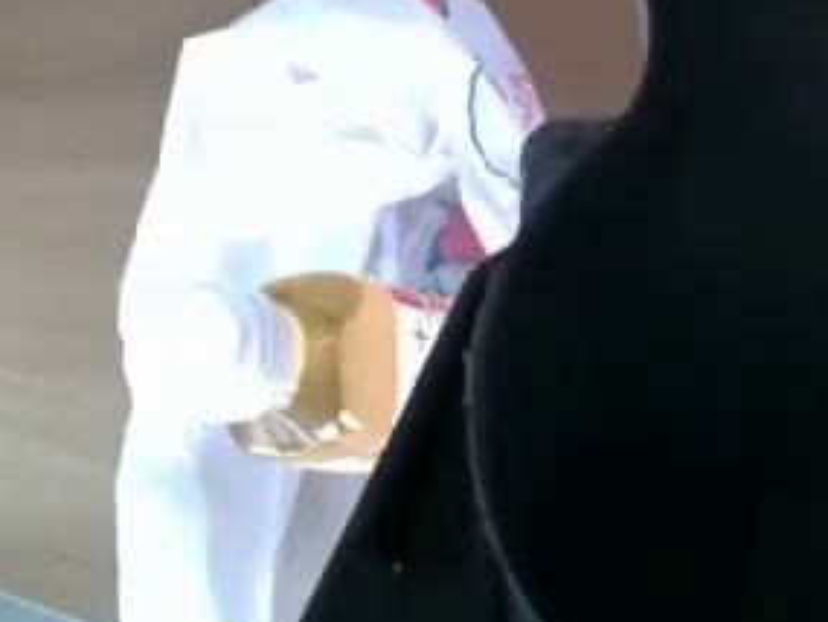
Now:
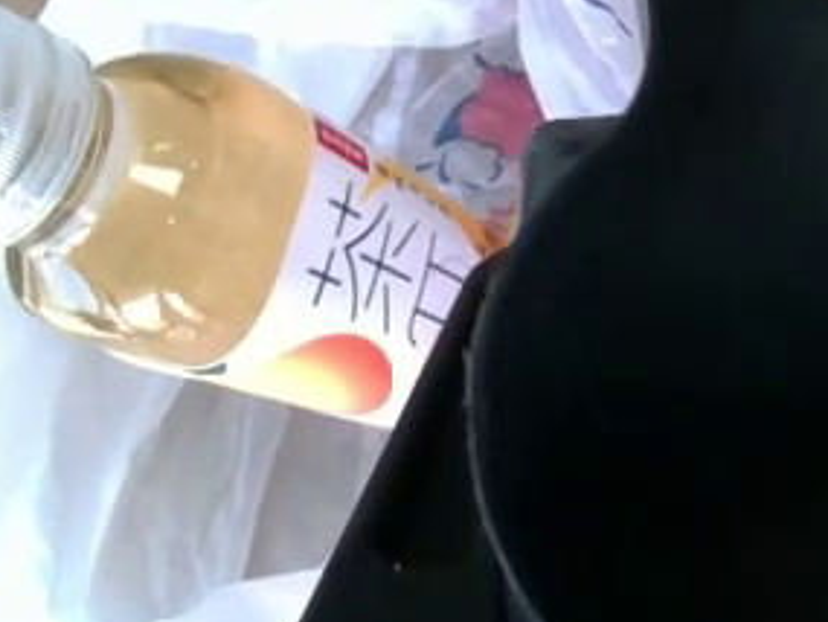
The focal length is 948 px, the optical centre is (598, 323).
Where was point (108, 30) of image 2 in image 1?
[185, 264]
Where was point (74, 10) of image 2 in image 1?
[157, 257]
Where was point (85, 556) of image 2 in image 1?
out of view
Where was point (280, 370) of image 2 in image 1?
hidden
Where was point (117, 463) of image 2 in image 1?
[264, 571]
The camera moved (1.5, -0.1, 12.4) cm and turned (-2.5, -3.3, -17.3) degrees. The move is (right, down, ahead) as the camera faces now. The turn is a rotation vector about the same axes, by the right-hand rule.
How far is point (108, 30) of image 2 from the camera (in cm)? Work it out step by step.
Same point in image 1: (185, 264)
Lens distortion: small
With the camera's turn undone = (185, 264) rotated by (2.5, 3.3, 17.3) degrees = (287, 114)
Parallax in x = 287 − 108 = 179 px
Pixels from centre = 287 − 598 = -311 px
Depth = (focal length × move right − pixels from centre × move ahead) ÷ parallax = (948 × 1.5 − (-311) × 12.4) ÷ 179 = (1422 − (-3856.4)) ÷ 179 = 5278.4 ÷ 179 = 29.5 cm
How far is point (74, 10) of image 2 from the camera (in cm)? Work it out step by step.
Same point in image 1: (157, 257)
Lens distortion: small
With the camera's turn undone = (157, 257) rotated by (2.5, 3.3, 17.3) degrees = (263, 100)
Parallax in x = 263 − 74 = 189 px
Pixels from centre = 263 − 598 = -335 px
Depth = (focal length × move right − pixels from centre × move ahead) ÷ parallax = (948 × 1.5 − (-335) × 12.4) ÷ 189 = (1422 − (-4154)) ÷ 189 = 5576 ÷ 189 = 29.5 cm
